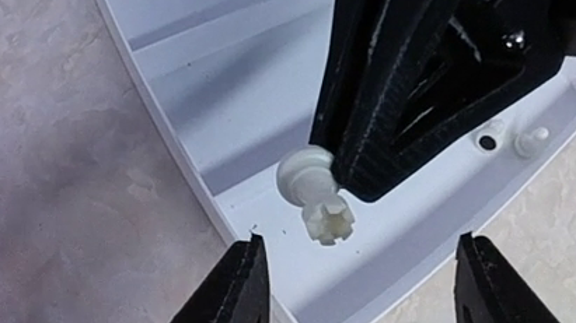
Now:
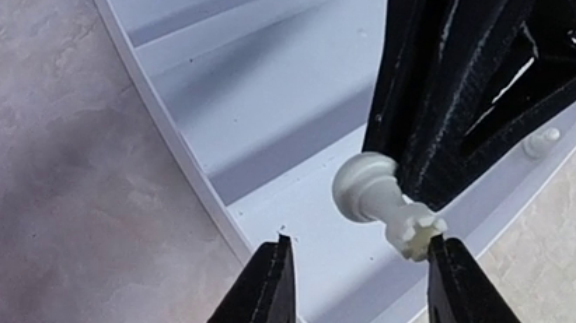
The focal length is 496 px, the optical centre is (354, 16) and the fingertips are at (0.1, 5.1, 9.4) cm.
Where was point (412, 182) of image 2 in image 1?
[344, 173]
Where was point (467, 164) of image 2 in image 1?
[399, 158]
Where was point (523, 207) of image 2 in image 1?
[505, 205]
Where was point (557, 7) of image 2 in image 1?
[486, 14]
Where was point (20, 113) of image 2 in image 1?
[30, 113]
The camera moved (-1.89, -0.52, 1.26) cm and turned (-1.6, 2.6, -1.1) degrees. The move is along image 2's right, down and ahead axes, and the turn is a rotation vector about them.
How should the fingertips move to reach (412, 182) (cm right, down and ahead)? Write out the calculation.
Match in image 1: (344, 173)
Lens distortion: small
Corrected for the turn = (344, 173) rotated by (1.6, -2.6, 1.1) degrees = (319, 158)
Shift in x = 319 − 412 = -93 px
Pixels from centre = 319 − 354 = -35 px
Depth = (focal length × move right − pixels from centre × move ahead) / shift = (496 × (-1.89) − (-35) × 1.26) / (-93) = (-937.44 − (-44.1)) / (-93) = -893.34 / (-93) = 9.6 cm
Right of the camera ≈ 1.2 cm
Down from the camera ≈ 3.4 cm
From the fingertips = (right, down, depth) − fingertips = (1.2, 3.4, 9.6) − (0.1, 5.1, 9.4) = (1.1, -1.7, 0.2) cm
Between the fingers? maybe
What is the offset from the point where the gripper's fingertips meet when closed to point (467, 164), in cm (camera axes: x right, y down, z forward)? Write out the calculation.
Match in image 1: (399, 158)
Lens distortion: small
Corrected for the turn = (399, 158) rotated by (1.6, -2.6, 1.1) degrees = (374, 143)
Shift in x = 374 − 467 = -93 px
Pixels from centre = 374 − 354 = 20 px
Depth = (focal length × move right − pixels from centre × move ahead) / shift = (496 × (-1.89) − 20 × 1.26) / (-93) = (-937.44 − 25.2) / (-93) = -962.64 / (-93) = 10.4 cm
Right of the camera ≈ 2.5 cm
Down from the camera ≈ 3.2 cm
From the fingertips = (right, down, depth) − fingertips = (2.5, 3.2, 10.4) − (0.1, 5.1, 9.4) = (2.4, -1.9, 1.0) cm
Between the fingers? no
